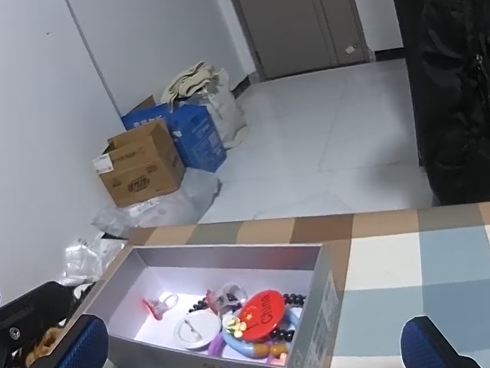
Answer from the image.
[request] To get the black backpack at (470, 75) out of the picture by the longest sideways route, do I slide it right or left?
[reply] left
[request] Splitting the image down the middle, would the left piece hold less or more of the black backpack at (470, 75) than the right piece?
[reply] less
